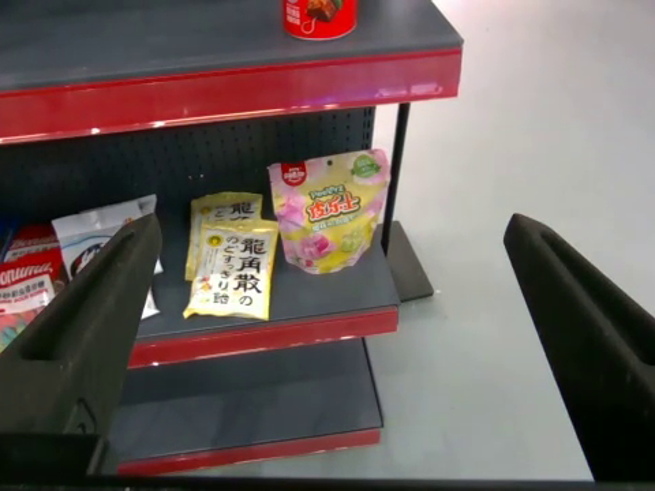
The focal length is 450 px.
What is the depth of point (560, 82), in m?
1.938
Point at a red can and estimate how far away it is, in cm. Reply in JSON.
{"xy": [314, 27], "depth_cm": 38.0}
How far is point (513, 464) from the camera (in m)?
1.043
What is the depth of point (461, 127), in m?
1.759
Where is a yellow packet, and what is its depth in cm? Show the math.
Pixel: (232, 281)
Edge pixels: (198, 265), (270, 274)
Apparent size = sqrt((270 - 198)**2 + (274 - 265)**2) = 73 px
Physical size ~ 11.9 cm
Distance = focal length * physical size / apparent size = 450 * 11.9 / 73 = 73.4 cm
